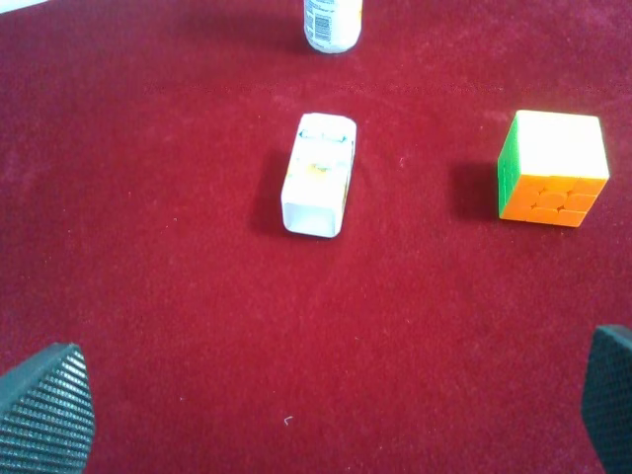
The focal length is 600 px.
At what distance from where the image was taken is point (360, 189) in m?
0.451

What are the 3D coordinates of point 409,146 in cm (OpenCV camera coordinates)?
(7.1, -7.3, 47.6)

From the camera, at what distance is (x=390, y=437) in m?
0.348

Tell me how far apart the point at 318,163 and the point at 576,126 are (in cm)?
17.6

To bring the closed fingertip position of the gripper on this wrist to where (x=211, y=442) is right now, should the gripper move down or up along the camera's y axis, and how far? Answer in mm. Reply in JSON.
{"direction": "down", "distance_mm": 89}

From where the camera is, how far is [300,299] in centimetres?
39.8

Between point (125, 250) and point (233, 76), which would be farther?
point (233, 76)

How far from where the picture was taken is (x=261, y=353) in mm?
377

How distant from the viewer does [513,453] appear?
345 millimetres

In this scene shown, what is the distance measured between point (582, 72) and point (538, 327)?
10.12 inches

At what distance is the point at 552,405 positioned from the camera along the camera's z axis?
361 mm

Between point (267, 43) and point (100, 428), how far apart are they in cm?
35.1

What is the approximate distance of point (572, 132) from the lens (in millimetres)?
408

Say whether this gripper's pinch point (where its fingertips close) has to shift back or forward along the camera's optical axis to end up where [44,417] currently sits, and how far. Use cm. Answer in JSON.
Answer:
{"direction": "back", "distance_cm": 1.9}

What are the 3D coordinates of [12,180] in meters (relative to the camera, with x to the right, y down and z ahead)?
(-0.228, -0.043, 0.452)

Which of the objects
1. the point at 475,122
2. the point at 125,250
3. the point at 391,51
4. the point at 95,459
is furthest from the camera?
the point at 391,51

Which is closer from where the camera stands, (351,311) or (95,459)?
(95,459)

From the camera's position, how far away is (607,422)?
0.112 meters

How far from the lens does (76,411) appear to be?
11.2 cm

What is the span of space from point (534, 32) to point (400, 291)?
0.306m

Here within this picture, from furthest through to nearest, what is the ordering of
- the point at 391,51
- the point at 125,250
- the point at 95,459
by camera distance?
the point at 391,51
the point at 125,250
the point at 95,459

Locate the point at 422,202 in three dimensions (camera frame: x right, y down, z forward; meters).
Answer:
(0.076, -0.026, 0.445)

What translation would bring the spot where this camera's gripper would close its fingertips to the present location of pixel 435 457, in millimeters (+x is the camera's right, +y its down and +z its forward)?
(62, 96, 223)

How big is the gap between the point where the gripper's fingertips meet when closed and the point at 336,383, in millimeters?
254

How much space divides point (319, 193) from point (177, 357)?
0.454ft

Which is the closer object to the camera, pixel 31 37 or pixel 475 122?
pixel 475 122

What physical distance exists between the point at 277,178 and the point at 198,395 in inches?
6.82
